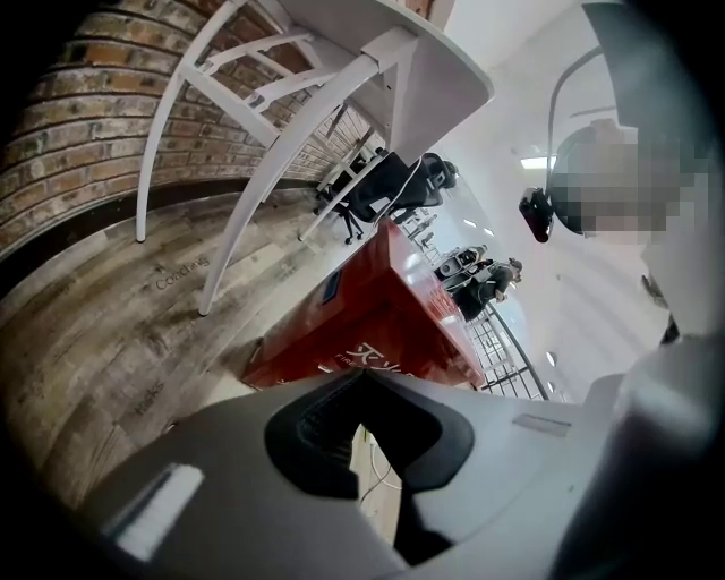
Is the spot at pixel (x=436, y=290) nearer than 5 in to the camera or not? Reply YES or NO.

NO

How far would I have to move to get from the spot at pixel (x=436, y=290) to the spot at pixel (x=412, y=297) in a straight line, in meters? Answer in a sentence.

The distance separating the spot at pixel (x=436, y=290) and the spot at pixel (x=412, y=297) is roughly 0.128 m.

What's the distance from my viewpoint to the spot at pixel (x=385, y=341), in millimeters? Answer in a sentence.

The camera sees the spot at pixel (x=385, y=341) at a depth of 227 mm.

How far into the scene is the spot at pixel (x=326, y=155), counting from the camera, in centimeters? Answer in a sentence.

The camera is separated from the spot at pixel (x=326, y=155) by 133.0 cm.

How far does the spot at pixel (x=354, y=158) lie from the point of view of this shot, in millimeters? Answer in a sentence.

From where the picture was taken, the spot at pixel (x=354, y=158) is about 732 mm away.

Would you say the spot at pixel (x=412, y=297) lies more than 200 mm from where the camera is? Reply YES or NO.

NO

